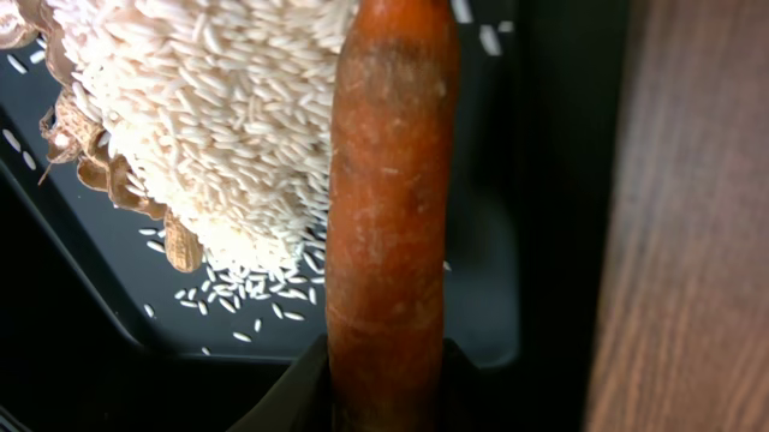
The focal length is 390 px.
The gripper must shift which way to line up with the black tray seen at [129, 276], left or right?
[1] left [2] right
[1] left
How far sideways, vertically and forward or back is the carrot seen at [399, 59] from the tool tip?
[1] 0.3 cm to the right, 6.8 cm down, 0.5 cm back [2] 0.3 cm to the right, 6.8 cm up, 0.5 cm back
[2] 0.3 cm to the right, 6.8 cm up, 0.5 cm back
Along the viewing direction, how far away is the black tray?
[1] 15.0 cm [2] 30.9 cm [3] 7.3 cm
[1] 15.0 cm
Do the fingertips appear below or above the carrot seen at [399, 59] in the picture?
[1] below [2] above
[1] below
